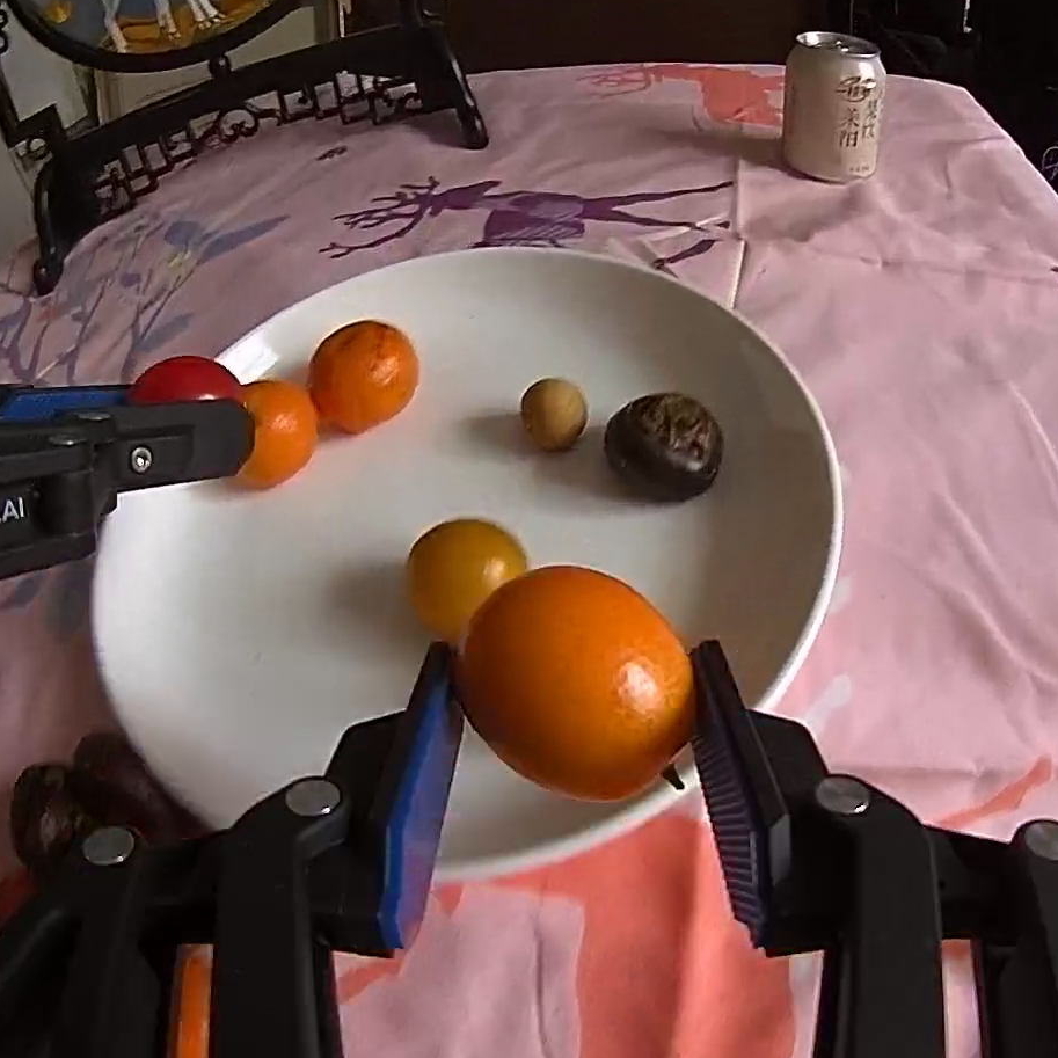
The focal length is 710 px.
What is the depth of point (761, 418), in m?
0.238
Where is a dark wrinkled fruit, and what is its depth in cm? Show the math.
Position in the image: (663, 444)
Edges: (604, 446), (722, 446)
Span in the image = 722 - 604 = 118 px
Physical span ≈ 3.9 cm
Distance from the camera = focal length * physical span / span in the image = 710 * 3.9 / 118 = 23.5 cm
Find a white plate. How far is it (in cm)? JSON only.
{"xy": [252, 622], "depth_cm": 22.2}
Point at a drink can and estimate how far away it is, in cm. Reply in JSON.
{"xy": [831, 78], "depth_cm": 35.4}
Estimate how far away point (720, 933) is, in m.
0.153
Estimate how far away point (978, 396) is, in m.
0.265
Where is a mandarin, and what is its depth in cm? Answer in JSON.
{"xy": [574, 675], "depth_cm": 10.2}
